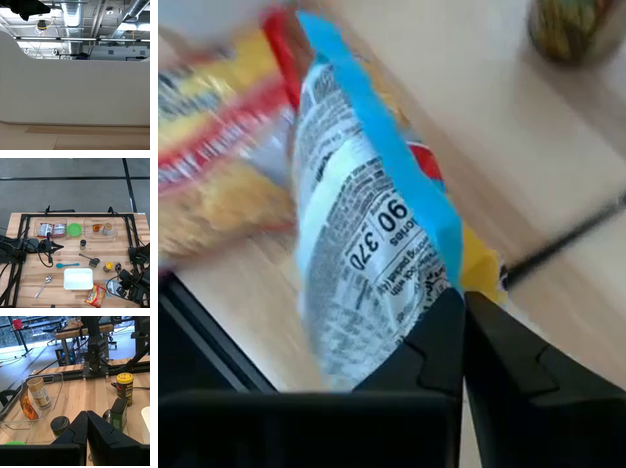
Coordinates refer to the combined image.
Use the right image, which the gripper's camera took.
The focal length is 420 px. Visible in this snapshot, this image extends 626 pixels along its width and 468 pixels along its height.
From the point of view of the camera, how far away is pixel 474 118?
219 millimetres

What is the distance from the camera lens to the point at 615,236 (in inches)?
8.09

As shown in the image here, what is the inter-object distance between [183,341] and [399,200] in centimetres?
22.1

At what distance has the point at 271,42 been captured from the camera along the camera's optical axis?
223mm

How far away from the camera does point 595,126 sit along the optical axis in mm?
205

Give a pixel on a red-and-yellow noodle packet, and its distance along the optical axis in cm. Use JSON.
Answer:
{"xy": [163, 155], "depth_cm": 21.5}

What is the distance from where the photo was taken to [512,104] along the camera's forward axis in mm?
214

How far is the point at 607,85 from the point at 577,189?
5.3 cm

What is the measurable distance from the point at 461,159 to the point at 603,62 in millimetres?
85

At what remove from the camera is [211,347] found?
0.877ft

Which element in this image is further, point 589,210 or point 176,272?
point 176,272

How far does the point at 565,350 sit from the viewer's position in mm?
216

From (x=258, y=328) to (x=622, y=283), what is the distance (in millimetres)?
207

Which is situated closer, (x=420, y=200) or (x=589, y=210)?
(x=420, y=200)

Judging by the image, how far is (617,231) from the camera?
0.673ft

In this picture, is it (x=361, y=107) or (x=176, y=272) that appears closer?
(x=361, y=107)

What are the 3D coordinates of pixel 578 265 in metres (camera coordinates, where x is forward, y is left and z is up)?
(0.211, -0.097, -0.017)

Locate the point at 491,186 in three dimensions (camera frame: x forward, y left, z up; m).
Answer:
(0.220, -0.053, 0.025)
